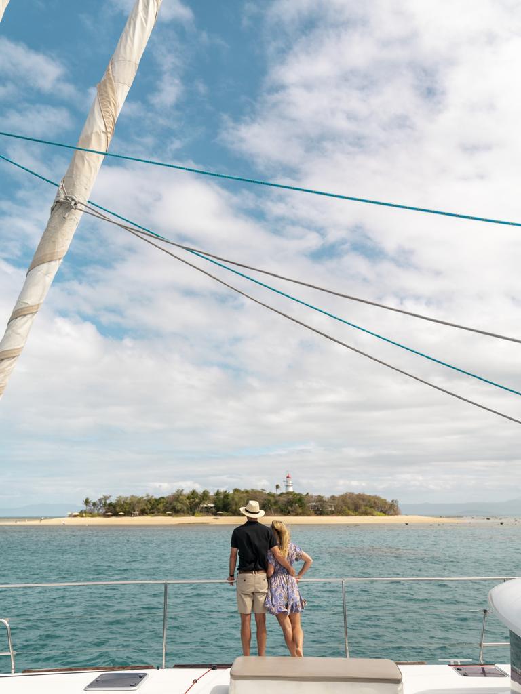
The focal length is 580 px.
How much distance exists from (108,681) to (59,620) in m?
16.5

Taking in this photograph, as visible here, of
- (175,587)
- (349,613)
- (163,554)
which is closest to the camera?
(349,613)

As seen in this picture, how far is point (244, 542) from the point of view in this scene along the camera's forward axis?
6.46 meters

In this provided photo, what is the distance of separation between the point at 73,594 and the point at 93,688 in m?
23.1

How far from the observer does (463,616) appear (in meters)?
21.6

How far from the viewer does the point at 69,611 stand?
22.0m

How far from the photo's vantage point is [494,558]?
5559 cm

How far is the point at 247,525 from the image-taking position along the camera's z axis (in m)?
6.57

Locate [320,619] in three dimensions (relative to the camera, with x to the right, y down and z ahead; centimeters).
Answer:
(201, 913, 1953)

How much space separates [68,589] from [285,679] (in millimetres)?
27994

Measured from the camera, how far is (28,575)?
4294 centimetres

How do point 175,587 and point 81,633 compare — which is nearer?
point 81,633

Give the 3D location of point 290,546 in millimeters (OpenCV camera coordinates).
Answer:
(349, 2308, 6730)

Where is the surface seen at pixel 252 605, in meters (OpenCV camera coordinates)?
(-0.09, 2.88, 6.48)

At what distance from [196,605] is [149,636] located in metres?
4.85

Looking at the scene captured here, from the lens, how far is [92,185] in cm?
478

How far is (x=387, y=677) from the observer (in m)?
4.41

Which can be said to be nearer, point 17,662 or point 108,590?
point 17,662

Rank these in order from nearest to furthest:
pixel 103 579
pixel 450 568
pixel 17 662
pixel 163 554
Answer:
pixel 17 662, pixel 103 579, pixel 450 568, pixel 163 554

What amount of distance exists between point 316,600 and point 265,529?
18.7 meters

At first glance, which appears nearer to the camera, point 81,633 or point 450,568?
point 81,633

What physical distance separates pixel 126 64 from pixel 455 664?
284 inches

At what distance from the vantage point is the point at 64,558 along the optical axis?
58156 millimetres
